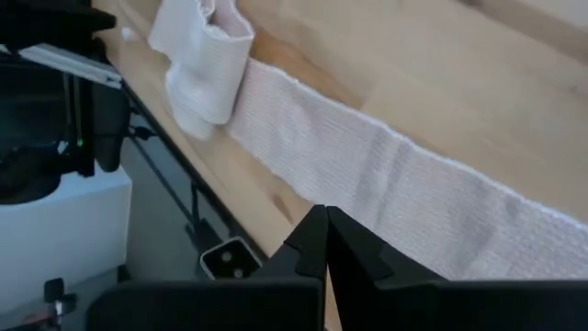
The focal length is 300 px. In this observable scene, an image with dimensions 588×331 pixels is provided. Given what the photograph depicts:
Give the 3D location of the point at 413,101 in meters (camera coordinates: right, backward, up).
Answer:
(0.061, -0.156, 0.035)

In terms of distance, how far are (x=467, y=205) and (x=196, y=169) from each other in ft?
0.860

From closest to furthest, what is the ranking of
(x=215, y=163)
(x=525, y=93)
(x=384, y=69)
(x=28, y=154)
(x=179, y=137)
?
1. (x=525, y=93)
2. (x=384, y=69)
3. (x=215, y=163)
4. (x=179, y=137)
5. (x=28, y=154)

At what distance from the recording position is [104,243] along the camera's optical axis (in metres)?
2.938

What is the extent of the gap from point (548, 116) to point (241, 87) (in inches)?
7.88

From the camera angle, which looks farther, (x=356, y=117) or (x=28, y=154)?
(x=28, y=154)

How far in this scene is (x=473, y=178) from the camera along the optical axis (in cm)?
14.5

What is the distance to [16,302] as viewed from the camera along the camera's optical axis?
8.737 ft

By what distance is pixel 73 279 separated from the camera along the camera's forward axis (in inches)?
116.40

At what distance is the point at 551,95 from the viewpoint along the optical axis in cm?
12.0

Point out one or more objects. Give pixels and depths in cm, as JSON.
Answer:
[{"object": "flat strip", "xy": [386, 175], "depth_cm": 17.6}, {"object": "thick wad", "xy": [202, 64], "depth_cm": 23.5}]

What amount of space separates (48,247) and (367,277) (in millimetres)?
3360

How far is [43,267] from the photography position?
263.6 centimetres

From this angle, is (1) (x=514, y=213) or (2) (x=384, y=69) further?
(2) (x=384, y=69)

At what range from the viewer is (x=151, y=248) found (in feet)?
8.848

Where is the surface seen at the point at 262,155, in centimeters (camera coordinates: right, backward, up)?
(-2.9, -24.7, 0.9)

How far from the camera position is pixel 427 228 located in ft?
0.543

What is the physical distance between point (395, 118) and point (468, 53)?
0.149ft
